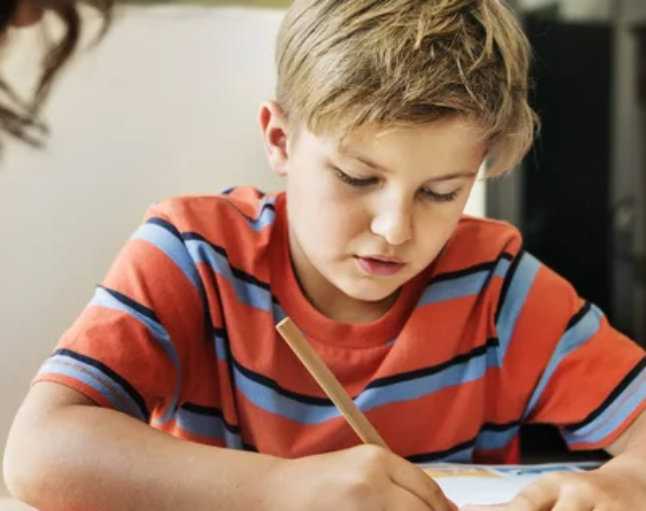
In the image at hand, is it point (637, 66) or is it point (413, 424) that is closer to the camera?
point (413, 424)

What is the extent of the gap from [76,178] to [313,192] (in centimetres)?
63

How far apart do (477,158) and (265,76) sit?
0.66 metres

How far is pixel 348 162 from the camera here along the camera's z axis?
866 mm

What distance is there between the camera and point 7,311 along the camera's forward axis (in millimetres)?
1418

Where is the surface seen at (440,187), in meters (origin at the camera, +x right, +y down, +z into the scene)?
(0.10, -0.06, 0.87)

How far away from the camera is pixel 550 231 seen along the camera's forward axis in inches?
108

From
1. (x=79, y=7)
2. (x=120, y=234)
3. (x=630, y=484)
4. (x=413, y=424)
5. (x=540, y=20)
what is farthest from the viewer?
(x=540, y=20)

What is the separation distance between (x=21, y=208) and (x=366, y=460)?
901mm

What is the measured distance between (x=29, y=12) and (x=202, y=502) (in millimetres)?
342

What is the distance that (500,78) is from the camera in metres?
0.92

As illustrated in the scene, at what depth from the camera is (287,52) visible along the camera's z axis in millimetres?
985

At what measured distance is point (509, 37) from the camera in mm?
956

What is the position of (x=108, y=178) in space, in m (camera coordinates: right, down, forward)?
(-0.30, -0.11, 1.45)

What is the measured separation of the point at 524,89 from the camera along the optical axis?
989 millimetres

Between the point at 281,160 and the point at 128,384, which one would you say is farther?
the point at 281,160

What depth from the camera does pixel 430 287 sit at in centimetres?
102

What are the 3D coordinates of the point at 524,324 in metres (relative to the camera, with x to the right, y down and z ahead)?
(0.20, 0.07, 1.03)

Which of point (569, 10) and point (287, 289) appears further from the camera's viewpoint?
point (569, 10)

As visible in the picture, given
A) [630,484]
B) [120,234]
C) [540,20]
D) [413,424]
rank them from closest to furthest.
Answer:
[630,484]
[413,424]
[120,234]
[540,20]

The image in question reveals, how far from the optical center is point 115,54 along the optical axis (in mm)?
1444

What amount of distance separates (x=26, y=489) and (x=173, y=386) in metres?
0.24

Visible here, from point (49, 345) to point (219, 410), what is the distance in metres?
0.51
